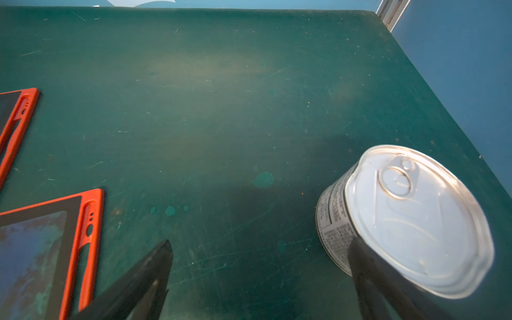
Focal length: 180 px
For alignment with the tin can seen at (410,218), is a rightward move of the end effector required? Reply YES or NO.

YES

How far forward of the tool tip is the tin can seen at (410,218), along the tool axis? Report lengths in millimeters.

14

